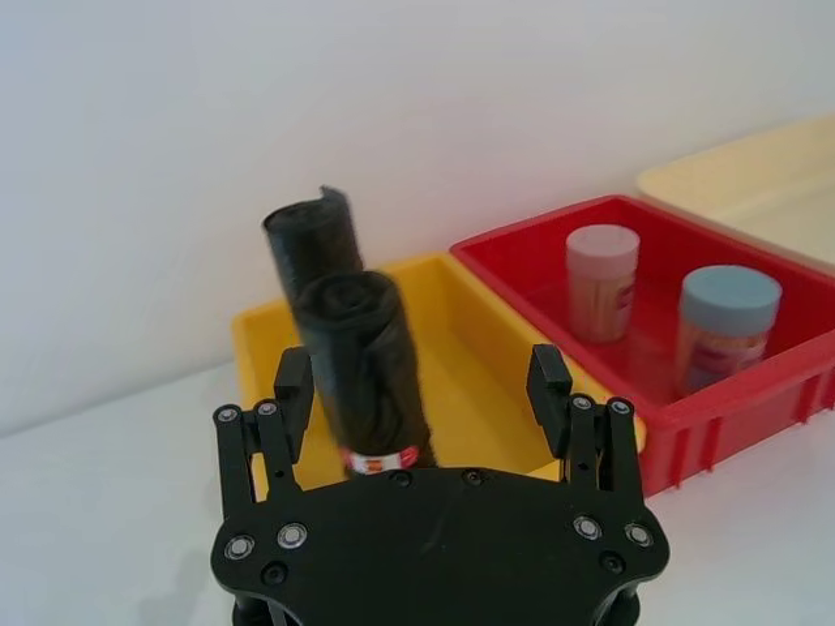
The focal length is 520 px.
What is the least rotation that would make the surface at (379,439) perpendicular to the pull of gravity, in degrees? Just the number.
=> 86
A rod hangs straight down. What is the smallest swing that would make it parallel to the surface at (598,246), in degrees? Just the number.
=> 84
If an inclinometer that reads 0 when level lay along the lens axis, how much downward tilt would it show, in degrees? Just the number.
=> 32
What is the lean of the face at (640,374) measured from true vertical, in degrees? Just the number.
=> 89
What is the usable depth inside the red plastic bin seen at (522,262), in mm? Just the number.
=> 69
